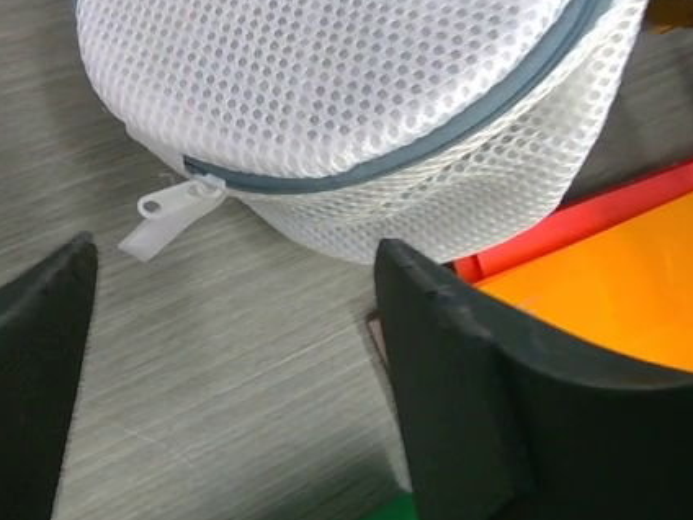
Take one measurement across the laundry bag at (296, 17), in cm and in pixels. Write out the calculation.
True size: about 16.8 cm
Edges: (77, 17), (641, 17)
Size in the image = 641 - 77 = 564 px
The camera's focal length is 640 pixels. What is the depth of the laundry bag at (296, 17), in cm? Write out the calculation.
Distance from the camera = focal length * true size / size in the image = 640 * 16.8 / 564 = 19.1 cm
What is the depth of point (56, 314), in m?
0.116
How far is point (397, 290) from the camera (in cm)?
12.9
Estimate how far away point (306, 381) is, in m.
0.297
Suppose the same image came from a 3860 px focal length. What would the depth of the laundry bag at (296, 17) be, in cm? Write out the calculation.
Distance from the camera = focal length * true size / size in the image = 3860 * 16.8 / 564 = 115.0 cm
